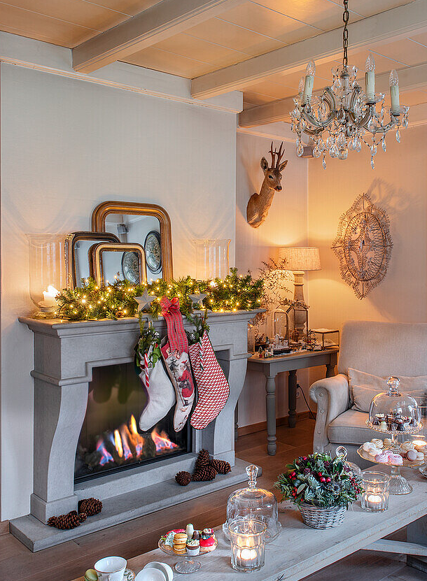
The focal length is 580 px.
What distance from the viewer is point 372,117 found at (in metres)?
2.25

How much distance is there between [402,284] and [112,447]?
2.60 m

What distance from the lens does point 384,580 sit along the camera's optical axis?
8.40ft

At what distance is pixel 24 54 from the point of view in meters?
3.12

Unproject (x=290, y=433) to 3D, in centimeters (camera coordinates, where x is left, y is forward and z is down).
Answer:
(-65, 484, 122)

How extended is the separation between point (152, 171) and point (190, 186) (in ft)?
1.03

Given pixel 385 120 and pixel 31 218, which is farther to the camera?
pixel 385 120

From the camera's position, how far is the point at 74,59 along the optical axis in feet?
10.7

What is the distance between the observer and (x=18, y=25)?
298 cm

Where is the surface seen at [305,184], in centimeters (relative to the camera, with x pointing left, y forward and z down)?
(-85, 531, -97)

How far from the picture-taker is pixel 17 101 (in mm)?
3121

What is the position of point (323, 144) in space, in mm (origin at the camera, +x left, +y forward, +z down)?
(-453, 2375, -599)

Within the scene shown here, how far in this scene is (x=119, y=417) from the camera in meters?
3.52

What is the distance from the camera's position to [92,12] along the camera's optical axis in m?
2.79

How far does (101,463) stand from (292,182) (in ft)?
9.85

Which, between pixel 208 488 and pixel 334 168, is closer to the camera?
pixel 208 488

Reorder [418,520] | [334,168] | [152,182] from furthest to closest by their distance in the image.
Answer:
[334,168] → [152,182] → [418,520]

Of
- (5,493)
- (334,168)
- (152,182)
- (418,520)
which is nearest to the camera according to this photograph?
(418,520)

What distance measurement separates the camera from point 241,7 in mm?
2699

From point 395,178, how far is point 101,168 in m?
2.43

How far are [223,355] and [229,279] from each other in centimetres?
51

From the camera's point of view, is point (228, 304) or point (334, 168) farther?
point (334, 168)

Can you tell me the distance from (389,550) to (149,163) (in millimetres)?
2567
